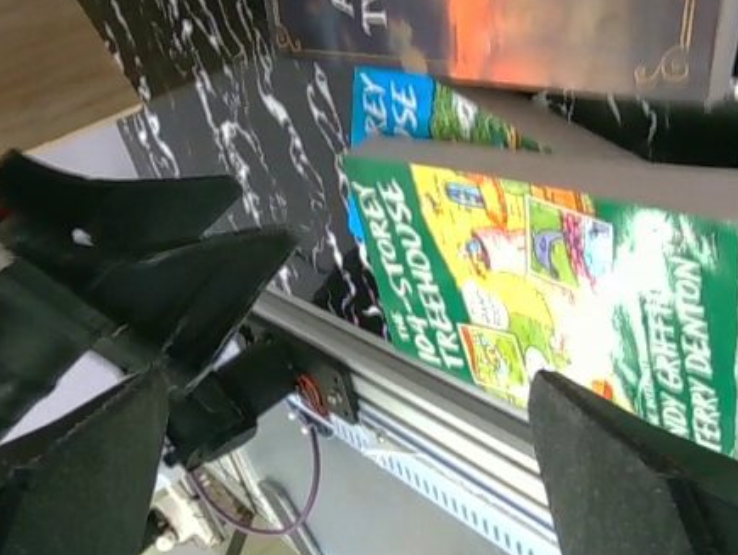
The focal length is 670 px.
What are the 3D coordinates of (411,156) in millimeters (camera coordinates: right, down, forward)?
(19, -55, 307)

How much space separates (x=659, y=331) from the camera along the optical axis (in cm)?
24.1

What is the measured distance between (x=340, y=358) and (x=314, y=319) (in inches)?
1.59

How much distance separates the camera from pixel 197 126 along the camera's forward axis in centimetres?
55.5

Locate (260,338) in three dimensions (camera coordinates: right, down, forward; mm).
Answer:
(-106, 60, 647)

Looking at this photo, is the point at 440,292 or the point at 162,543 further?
the point at 162,543

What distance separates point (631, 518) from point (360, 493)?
63.9 centimetres

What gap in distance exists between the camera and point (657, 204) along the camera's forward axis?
0.22 meters

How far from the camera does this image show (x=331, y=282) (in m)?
0.52

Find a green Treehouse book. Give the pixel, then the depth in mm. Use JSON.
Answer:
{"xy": [569, 306], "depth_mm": 271}

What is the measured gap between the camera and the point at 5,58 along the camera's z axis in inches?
22.26

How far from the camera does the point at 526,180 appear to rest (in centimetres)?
25.4

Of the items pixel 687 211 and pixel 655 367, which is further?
pixel 655 367

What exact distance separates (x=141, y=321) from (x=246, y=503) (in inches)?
40.17

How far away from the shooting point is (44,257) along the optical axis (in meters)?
0.25

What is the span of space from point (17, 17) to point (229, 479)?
2.790 feet

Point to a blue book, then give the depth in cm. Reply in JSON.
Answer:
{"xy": [397, 104], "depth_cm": 32.5}

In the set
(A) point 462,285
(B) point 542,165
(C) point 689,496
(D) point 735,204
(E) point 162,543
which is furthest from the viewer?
(E) point 162,543

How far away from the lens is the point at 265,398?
24.41 inches
